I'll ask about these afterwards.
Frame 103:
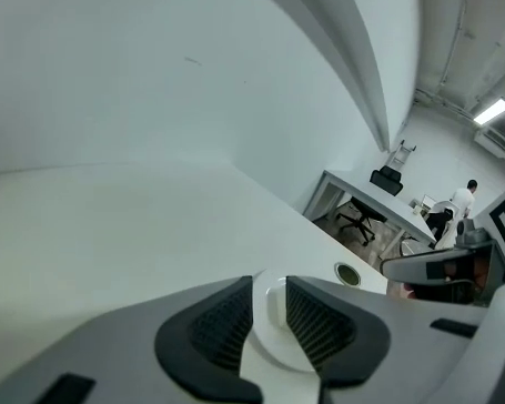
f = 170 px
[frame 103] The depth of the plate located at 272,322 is 17.0 cm.
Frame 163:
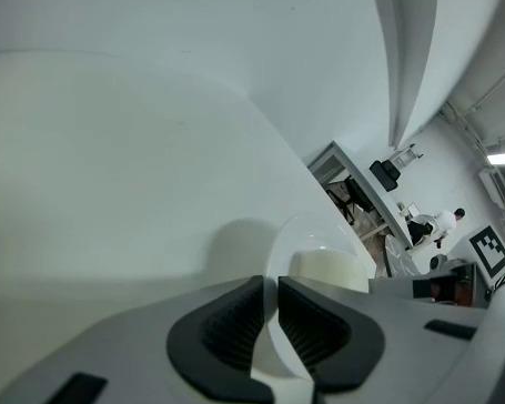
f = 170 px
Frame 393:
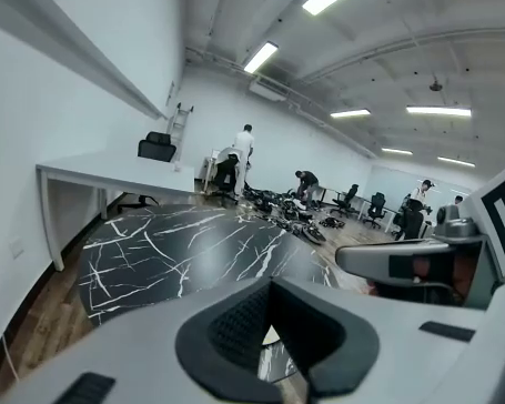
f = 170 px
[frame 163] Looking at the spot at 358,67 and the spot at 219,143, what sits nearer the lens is the spot at 219,143.
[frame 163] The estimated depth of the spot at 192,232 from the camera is 14.0 cm.
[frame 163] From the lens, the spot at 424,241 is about 192.0 cm away.
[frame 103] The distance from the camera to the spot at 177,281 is 19.0 cm.
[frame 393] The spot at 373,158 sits 598.8 cm from the camera.
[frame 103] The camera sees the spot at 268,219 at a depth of 37.6 cm.
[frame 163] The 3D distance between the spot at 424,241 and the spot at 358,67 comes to 301.5 cm.
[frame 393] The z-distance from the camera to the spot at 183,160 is 436.6 cm.
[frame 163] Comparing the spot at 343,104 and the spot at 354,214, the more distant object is the spot at 354,214.
